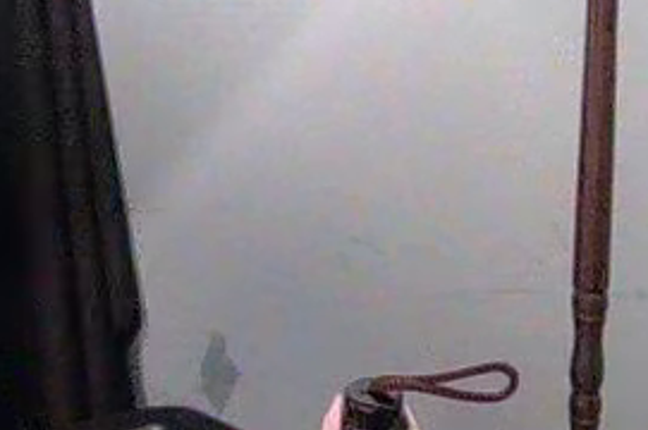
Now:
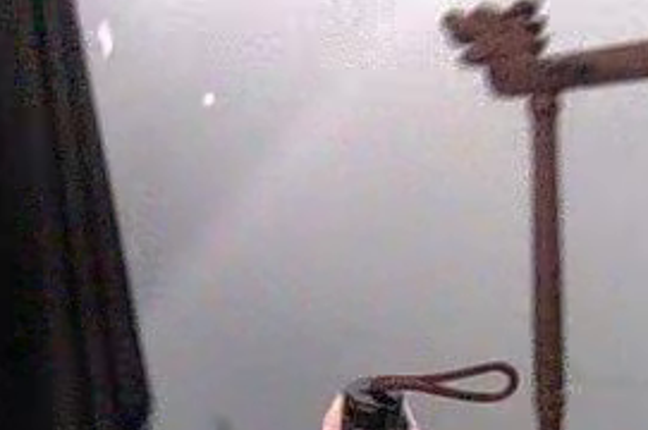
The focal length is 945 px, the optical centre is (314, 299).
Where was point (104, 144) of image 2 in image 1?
[99, 41]
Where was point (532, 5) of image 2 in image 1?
out of view
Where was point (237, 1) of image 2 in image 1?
out of view
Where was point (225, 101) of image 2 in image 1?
out of view
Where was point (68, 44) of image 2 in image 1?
out of view
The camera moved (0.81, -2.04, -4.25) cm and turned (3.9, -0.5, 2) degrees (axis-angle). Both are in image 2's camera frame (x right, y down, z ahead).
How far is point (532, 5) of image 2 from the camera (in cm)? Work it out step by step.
In image 1: out of view, so can't triangulate
Depth ~ 37.7 cm
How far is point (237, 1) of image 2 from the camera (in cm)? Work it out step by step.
In image 1: out of view, so can't triangulate
Depth ~ 74.0 cm
